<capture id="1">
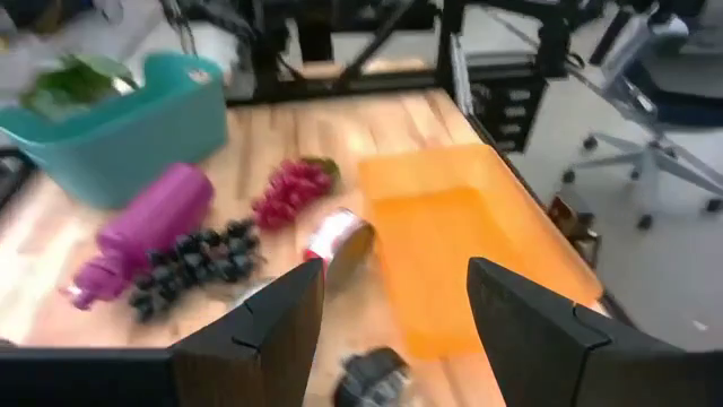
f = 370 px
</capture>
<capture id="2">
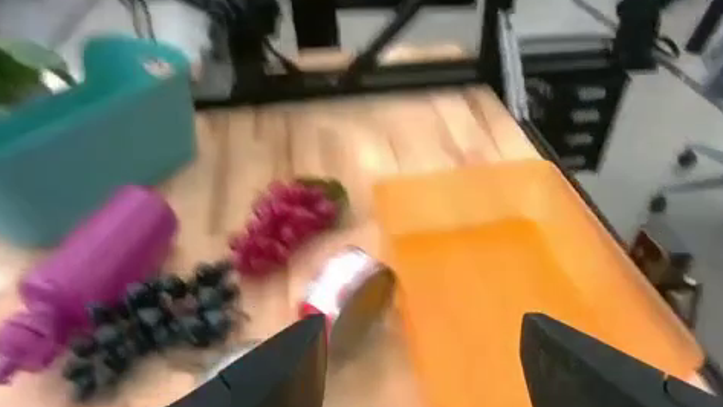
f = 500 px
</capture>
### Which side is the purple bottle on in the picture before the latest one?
left

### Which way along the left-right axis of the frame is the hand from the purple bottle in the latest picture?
right

